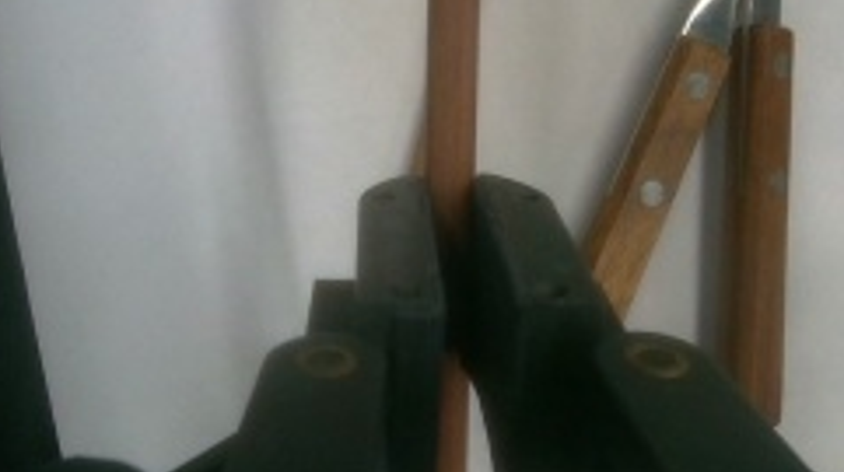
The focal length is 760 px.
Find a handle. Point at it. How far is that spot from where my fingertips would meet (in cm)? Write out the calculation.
Where the fingertips would meet: pixel (441, 229), depth ≈ 11.2 cm
Handle: pixel (667, 134), depth ≈ 17.3 cm
Forward = object depth - fingertip depth = 17.3 - 11.2 = 6.1 cm
Right of the fingertips ≈ 5.6 cm
Down from the fingertips ≈ -1.8 cm
Total distance = √(forward² + right² + down²) = √(6.1² + 5.6² + (-1.8)²) = 8.5 cm
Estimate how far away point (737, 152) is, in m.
0.181
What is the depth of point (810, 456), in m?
0.199
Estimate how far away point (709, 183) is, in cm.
18.9
